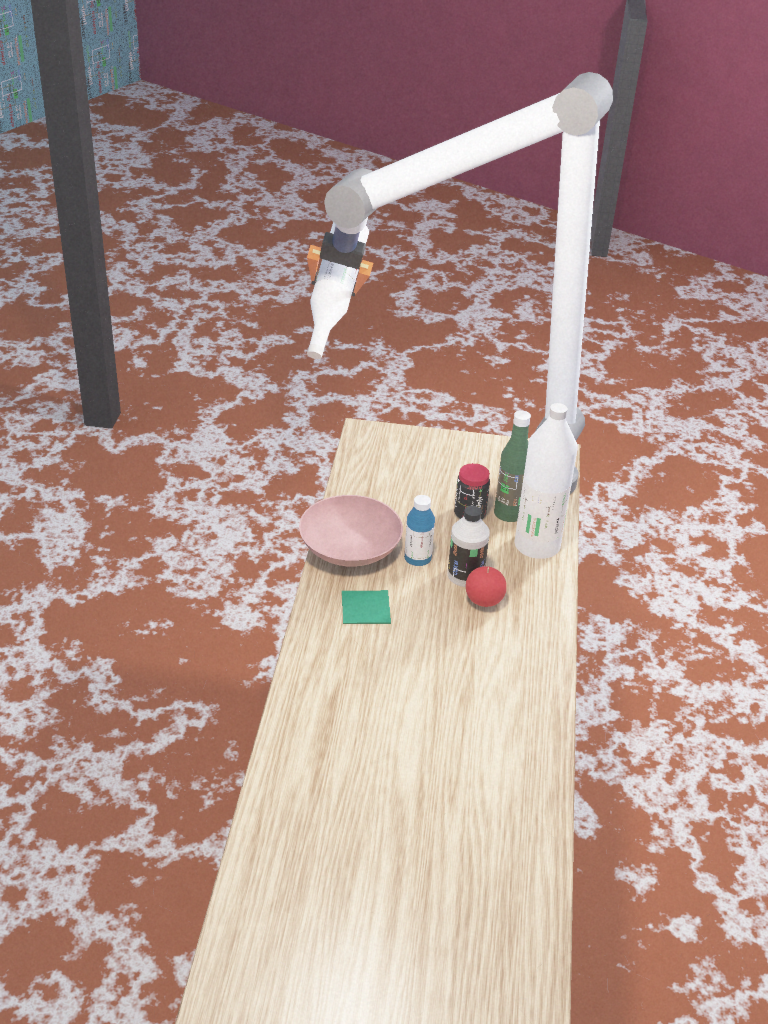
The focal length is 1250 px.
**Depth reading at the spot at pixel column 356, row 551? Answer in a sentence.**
Its depth is about 2.34 metres.

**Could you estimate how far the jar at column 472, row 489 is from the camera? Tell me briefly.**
2.37 metres from the camera.

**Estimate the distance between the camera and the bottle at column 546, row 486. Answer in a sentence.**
It's about 2.25 metres away.

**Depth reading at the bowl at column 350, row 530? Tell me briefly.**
Roughly 2.38 metres from the viewpoint.

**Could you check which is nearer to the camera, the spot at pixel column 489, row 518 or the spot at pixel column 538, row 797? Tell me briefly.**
The spot at pixel column 538, row 797, I think.

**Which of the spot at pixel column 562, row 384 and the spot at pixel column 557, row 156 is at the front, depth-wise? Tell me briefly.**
The spot at pixel column 562, row 384, I think.

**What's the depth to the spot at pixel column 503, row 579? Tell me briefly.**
Maybe 2.21 metres.

